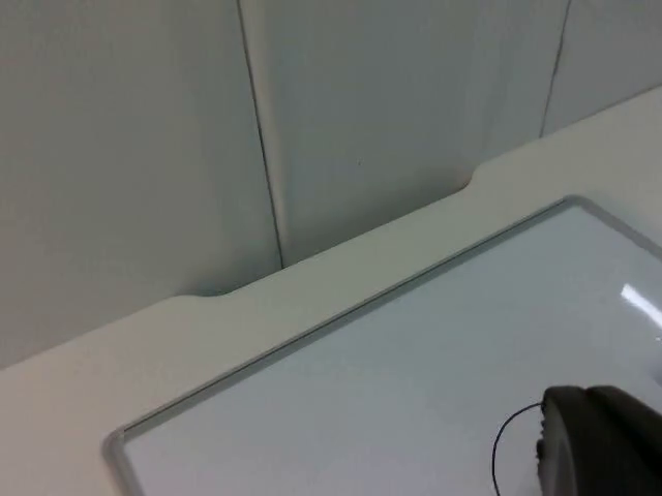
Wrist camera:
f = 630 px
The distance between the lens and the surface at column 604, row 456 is 0.091 m.
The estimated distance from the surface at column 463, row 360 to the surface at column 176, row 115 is 0.340 m.
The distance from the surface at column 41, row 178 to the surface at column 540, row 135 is 0.639 m.
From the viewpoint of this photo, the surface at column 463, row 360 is 0.596 m away.
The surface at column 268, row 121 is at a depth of 0.600 m.
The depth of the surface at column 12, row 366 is 0.621 m.
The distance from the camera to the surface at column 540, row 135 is 0.875 m.
